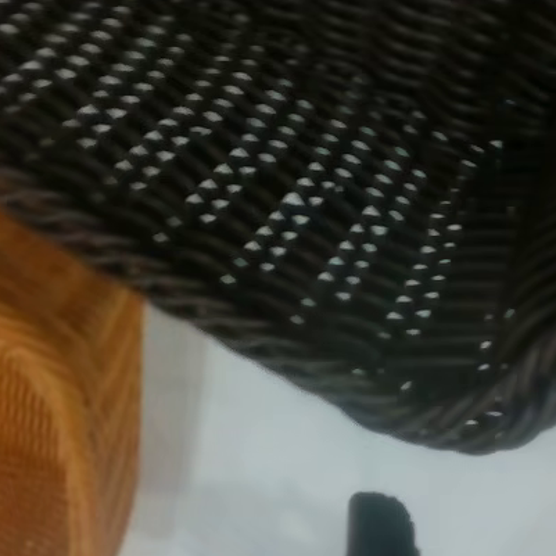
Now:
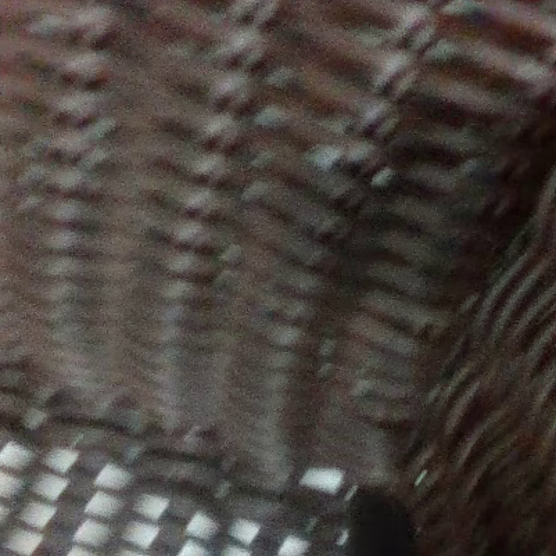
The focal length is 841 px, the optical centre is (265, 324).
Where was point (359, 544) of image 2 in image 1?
on the gripper
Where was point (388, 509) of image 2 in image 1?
on the gripper
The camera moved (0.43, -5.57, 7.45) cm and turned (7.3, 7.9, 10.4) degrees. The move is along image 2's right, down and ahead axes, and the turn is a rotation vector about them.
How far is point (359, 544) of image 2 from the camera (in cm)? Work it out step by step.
Match in image 1: it moves with the camera, so can't triangulate
Depth by eye ≈ 10.7 cm
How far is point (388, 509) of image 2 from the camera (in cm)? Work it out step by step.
Match in image 1: it moves with the camera, so can't triangulate
Depth by eye ≈ 11.7 cm
